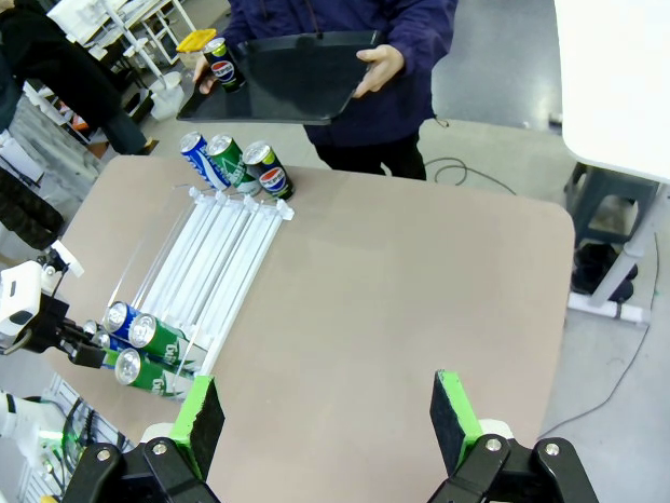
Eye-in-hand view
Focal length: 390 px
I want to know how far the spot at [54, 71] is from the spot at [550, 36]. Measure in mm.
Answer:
My estimate is 3131 millimetres.
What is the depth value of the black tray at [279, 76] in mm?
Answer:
Approximately 640 millimetres.
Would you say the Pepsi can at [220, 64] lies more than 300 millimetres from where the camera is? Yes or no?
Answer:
Yes
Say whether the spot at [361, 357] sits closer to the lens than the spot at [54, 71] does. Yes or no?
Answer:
Yes
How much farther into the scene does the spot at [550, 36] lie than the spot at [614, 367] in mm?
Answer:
Roughly 887 millimetres farther from the camera.
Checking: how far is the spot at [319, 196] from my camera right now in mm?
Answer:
About 691 millimetres.
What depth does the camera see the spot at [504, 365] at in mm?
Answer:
469 millimetres, roughly.
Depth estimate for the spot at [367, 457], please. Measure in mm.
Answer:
Approximately 465 millimetres.
